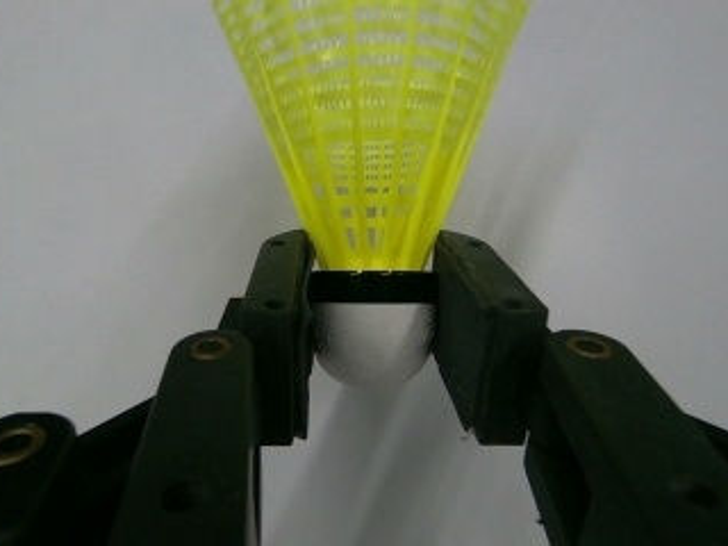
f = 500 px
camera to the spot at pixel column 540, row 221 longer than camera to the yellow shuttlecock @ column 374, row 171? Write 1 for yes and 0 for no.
1
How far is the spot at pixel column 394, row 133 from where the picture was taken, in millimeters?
I'd estimate 78 mm.
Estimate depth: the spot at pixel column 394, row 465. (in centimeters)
Looks like 12.4 cm.
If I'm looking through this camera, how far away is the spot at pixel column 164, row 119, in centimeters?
17.1 cm.
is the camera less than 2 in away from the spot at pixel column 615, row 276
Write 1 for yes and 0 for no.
0
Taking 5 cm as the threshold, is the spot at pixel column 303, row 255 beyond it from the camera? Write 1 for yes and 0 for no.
1
